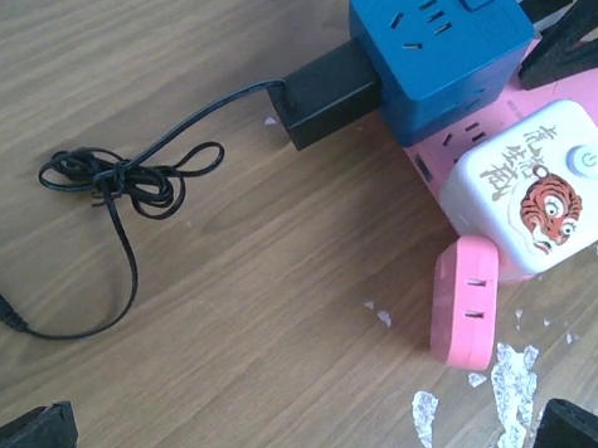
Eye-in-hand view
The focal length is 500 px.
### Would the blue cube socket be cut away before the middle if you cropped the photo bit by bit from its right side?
Yes

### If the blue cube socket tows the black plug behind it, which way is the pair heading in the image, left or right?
Right

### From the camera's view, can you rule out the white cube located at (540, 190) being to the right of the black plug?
No

